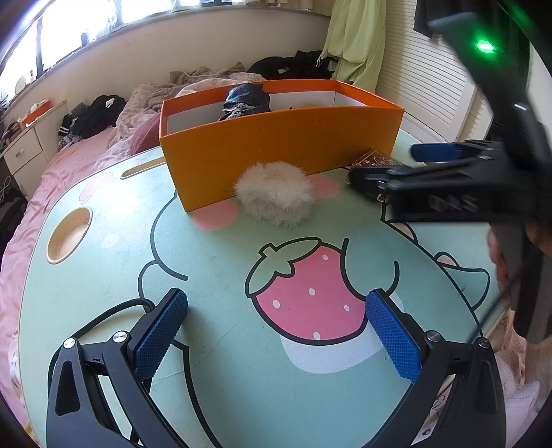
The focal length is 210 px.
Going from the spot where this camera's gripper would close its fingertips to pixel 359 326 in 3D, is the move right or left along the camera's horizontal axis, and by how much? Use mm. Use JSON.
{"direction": "right", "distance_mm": 47}

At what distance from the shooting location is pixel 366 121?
0.17 m

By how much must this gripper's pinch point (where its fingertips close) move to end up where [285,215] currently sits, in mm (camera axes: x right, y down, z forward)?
(7, -45, 10)

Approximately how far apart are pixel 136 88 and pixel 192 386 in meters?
1.37

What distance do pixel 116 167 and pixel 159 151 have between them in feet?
0.22

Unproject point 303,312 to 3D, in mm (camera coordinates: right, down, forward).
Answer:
(15, 45, 111)

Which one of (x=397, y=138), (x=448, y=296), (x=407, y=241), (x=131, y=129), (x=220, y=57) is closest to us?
(x=448, y=296)

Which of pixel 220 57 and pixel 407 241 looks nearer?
pixel 407 241

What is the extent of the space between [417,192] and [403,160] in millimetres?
188

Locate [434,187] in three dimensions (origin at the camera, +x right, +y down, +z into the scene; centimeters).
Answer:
(7.5, -2.0, 7.8)

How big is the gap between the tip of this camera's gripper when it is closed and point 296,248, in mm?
28

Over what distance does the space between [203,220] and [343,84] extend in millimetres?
263

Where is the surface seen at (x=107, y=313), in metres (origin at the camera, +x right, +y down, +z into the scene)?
(-0.112, 0.055, 0.100)

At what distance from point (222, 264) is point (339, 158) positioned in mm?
144

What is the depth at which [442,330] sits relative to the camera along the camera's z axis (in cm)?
9.4

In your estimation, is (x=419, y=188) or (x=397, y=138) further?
(x=397, y=138)

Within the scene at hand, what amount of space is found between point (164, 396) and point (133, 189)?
0.643 ft

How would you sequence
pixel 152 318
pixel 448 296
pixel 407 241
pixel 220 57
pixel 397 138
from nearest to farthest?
pixel 152 318 → pixel 448 296 → pixel 407 241 → pixel 397 138 → pixel 220 57

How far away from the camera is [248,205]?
0.15 m

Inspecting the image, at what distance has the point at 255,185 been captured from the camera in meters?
0.14

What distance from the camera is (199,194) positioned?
0.16 m

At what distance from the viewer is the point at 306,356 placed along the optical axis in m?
0.09

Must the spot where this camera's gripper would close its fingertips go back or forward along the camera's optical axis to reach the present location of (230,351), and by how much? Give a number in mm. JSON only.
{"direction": "back", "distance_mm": 35}

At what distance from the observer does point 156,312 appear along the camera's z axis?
0.266 feet

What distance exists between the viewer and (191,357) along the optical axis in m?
0.09

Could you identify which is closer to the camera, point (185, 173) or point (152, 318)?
point (152, 318)

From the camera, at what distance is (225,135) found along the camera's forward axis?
12.8 centimetres
